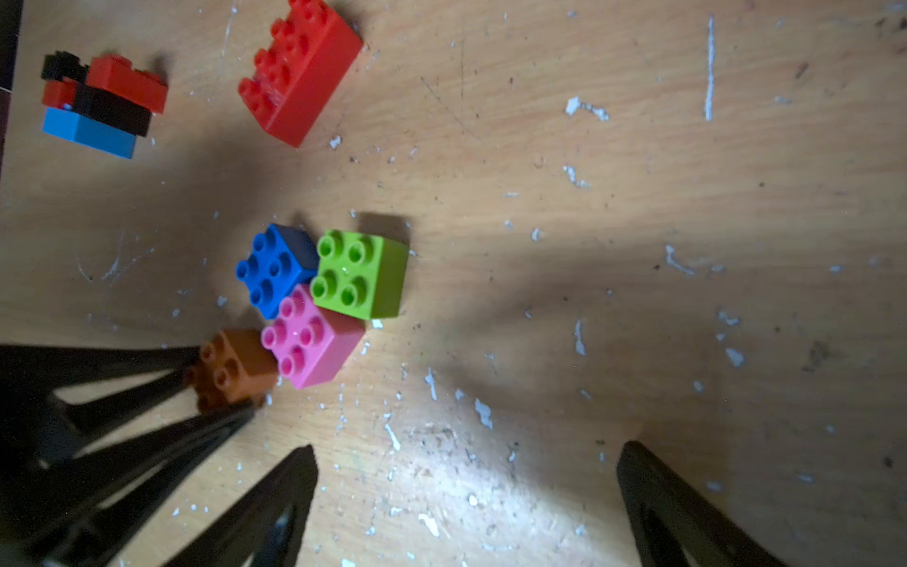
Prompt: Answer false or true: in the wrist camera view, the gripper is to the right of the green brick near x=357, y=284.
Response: true

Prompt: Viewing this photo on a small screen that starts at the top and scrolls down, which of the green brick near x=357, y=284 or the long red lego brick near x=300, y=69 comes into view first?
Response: the long red lego brick

